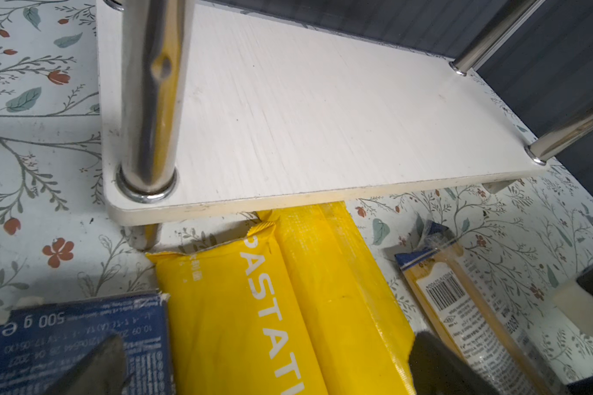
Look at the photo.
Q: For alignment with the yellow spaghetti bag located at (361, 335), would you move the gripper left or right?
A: right
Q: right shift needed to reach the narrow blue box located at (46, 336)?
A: no
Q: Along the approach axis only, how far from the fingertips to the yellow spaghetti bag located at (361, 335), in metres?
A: approximately 0.066m
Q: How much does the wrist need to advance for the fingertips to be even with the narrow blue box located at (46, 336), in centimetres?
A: approximately 2.3cm
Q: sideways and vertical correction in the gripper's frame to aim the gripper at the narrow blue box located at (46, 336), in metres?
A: 0.097m left; 0.026m down
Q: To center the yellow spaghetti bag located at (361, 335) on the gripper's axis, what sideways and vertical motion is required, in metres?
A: 0.062m right; 0.083m down
